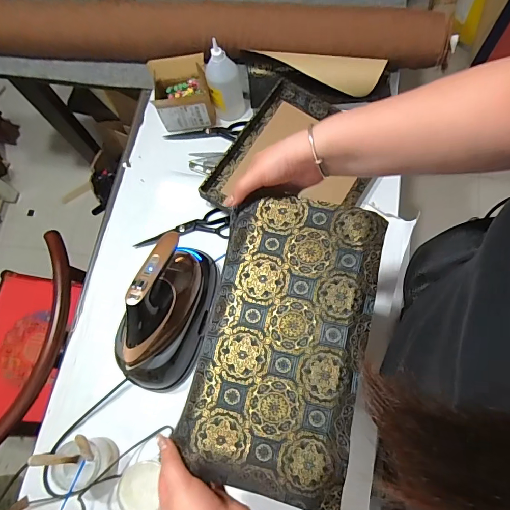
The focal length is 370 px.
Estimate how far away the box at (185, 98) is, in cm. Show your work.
Edges: (177, 56), (190, 132)
Physical size: about 18.7 cm
Size in pixels = sqrt((190 - 177)^2 + (132 - 56)^2) = 77 px
Depth = focal length * physical size / size in pixels = 370 * 18.7 / 77 = 89.9 cm
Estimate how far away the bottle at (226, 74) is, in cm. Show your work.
Edges: (213, 37), (235, 120)
Physical size: about 20.8 cm
Size in pixels = sqrt((235 - 213)^2 + (120 - 37)^2) = 86 px
Depth = focal length * physical size / size in pixels = 370 * 20.8 / 86 = 89.5 cm
